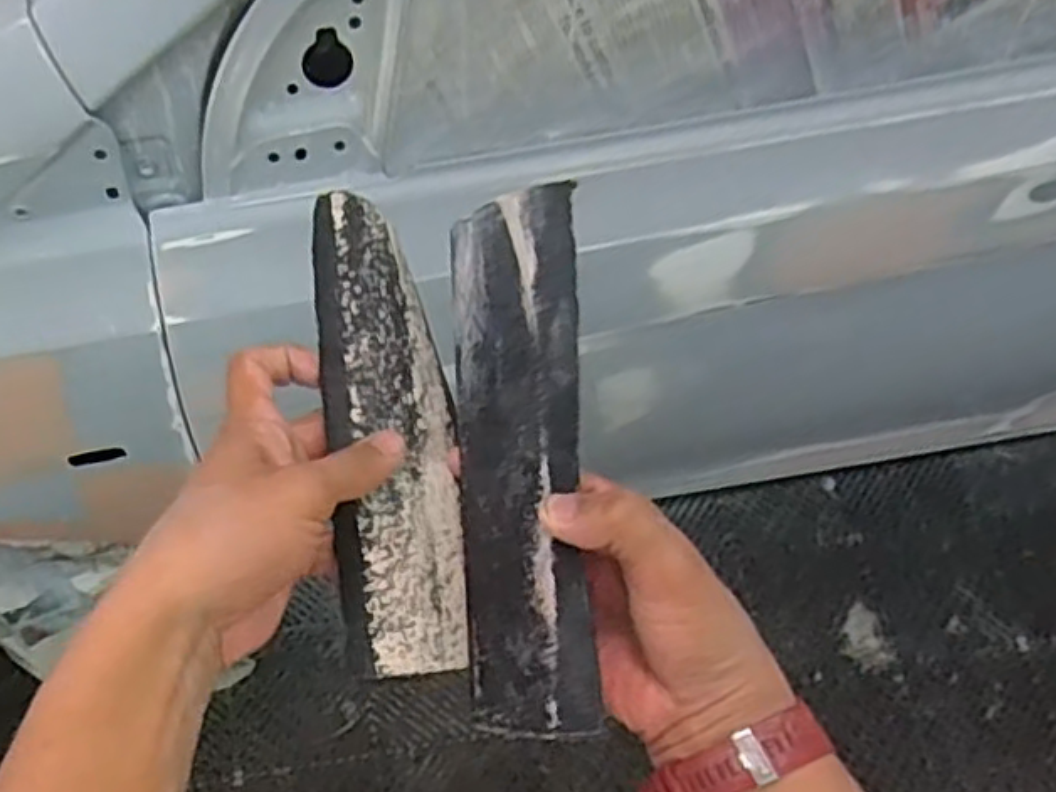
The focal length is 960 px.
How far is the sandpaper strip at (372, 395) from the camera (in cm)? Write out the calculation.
Edge pixels: (360, 196), (402, 679)
Actual size ~ 22.6 cm
Size in pixels = sqrt((402 - 360)**2 + (679 - 196)**2) = 485 px
Depth = focal length * actual size / size in pixels = 960 * 22.6 / 485 = 44.7 cm
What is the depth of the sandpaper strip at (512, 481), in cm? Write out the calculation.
Edge pixels: (509, 193), (537, 737)
Actual size ~ 23.9 cm
Size in pixels = sqrt((537 - 509)**2 + (737 - 193)**2) = 545 px
Depth = focal length * actual size / size in pixels = 960 * 23.9 / 545 = 42.1 cm
